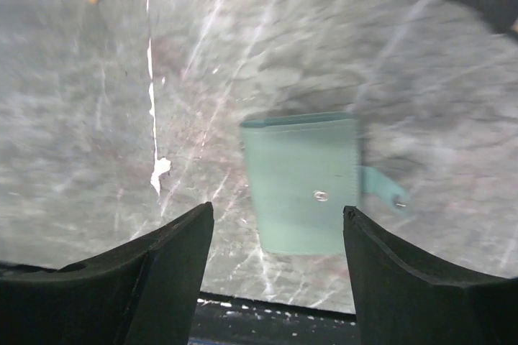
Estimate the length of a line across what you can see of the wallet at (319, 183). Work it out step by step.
Real size ≈ 10.0 cm
Endpoints: (250, 192), (385, 176)
Apparent size = √((385 - 250)² + (192 - 176)²) = 136 px
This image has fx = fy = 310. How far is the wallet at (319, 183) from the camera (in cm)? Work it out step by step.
Depth = focal length × real size / apparent size = 310 × 10.0 / 136 = 22.8 cm
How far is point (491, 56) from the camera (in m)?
0.190
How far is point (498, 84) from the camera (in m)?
0.196
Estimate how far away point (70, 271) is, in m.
0.070
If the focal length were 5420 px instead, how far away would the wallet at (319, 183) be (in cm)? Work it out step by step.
Depth = focal length × real size / apparent size = 5420 × 10.0 / 136 = 398.5 cm
